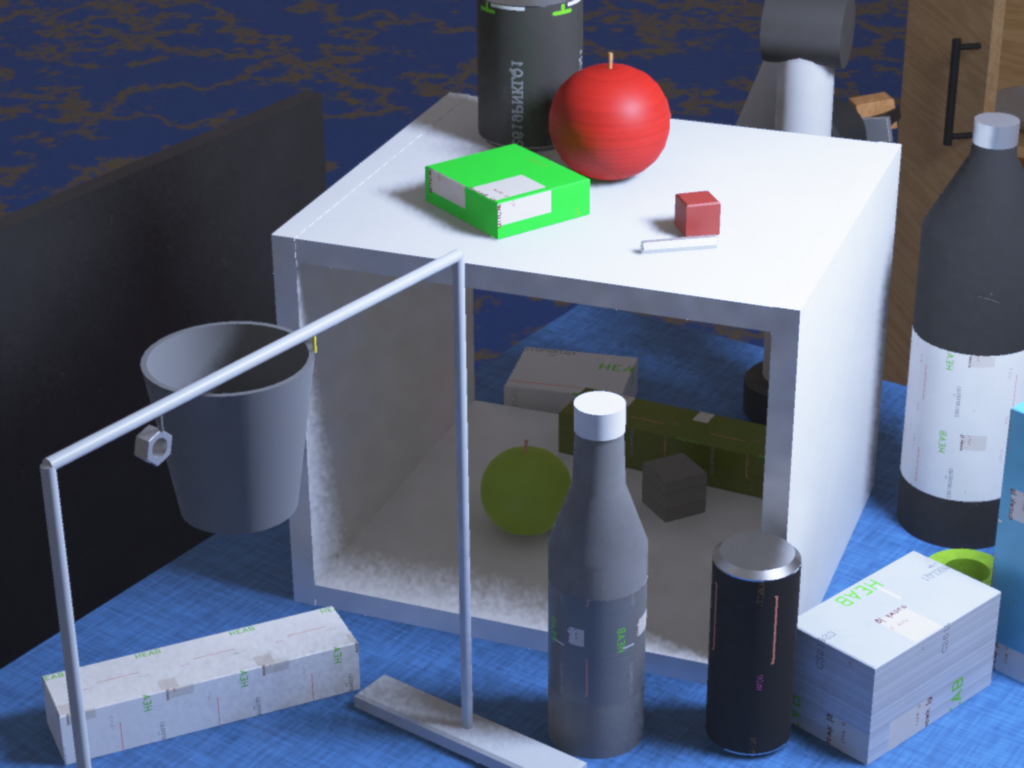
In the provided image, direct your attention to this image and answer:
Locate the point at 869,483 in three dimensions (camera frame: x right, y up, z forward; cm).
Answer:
(26.9, -7.5, 156.8)

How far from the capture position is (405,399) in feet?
5.064

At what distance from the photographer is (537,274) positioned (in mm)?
1270

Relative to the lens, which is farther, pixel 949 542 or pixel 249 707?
pixel 949 542

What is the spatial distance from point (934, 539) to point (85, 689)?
0.615 meters

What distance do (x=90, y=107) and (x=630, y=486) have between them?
3286 mm

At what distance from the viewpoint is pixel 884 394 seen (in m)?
1.728

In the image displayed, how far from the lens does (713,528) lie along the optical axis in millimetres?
1501

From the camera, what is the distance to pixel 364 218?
135.1 cm

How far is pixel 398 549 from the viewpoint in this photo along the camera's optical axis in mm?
1478

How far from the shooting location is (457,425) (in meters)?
1.199

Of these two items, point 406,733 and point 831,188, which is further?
point 831,188

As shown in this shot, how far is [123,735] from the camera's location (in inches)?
50.78

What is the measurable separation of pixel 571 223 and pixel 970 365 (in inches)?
12.17

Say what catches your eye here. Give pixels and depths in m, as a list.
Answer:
- bottle [597, 594]: 1.231 m
- block [674, 487]: 1.498 m

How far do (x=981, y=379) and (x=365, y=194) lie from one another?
444 millimetres

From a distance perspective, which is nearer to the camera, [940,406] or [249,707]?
[249,707]

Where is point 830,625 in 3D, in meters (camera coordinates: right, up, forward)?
(0.197, -0.149, 1.285)
